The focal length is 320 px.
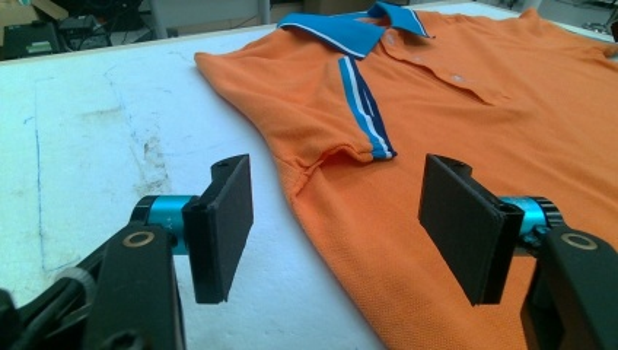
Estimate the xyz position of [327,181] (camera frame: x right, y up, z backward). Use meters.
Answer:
(0.011, -0.004, -0.179)

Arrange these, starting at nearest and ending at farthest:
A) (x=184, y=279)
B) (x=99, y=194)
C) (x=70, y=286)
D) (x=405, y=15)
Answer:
1. (x=70, y=286)
2. (x=184, y=279)
3. (x=99, y=194)
4. (x=405, y=15)

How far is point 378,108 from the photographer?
23.9 centimetres

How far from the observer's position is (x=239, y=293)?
0.130 m

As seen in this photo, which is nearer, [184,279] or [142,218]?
[142,218]

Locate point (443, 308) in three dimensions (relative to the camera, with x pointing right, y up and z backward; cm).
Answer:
(5.5, -5.4, -12.7)

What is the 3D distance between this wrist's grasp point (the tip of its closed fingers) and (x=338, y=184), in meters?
0.068

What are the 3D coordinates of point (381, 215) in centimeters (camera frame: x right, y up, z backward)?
(3.8, -2.1, -16.5)

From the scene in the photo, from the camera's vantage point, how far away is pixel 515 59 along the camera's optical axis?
36.4 centimetres

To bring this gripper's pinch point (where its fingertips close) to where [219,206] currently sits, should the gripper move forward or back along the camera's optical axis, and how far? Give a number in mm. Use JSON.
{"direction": "back", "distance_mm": 37}

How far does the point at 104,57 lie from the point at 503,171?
35.6 centimetres

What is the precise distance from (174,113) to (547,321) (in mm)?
238

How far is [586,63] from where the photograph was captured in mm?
362

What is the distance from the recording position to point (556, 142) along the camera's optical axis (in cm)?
22.2

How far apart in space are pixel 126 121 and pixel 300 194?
14.4 cm

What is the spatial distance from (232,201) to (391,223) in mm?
99

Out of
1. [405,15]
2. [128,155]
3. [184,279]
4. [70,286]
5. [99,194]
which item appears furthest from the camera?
[405,15]

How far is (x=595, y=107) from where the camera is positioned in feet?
0.918

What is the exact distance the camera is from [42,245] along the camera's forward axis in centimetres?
14.2

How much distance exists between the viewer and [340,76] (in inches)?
10.33

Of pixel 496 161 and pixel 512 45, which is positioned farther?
pixel 512 45

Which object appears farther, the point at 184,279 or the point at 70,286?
the point at 184,279

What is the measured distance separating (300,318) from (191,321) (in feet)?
0.137

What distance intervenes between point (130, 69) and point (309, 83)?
0.545ft

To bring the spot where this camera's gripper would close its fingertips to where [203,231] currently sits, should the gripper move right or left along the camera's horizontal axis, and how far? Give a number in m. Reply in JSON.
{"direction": "left", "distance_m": 0.035}

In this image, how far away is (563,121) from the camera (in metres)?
0.248

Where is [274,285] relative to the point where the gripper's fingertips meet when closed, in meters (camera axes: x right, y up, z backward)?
(-0.025, -0.040, -0.021)
